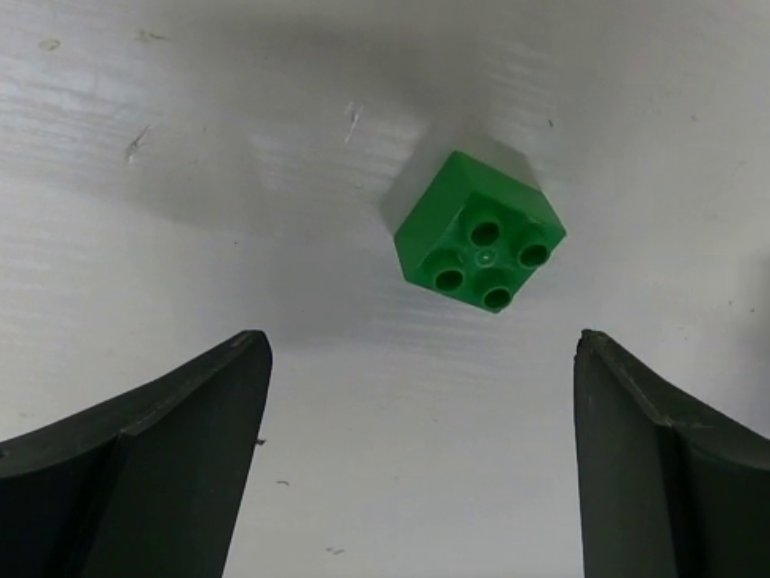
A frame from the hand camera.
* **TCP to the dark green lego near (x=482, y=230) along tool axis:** 2.5 centimetres
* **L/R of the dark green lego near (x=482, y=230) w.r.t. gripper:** Right
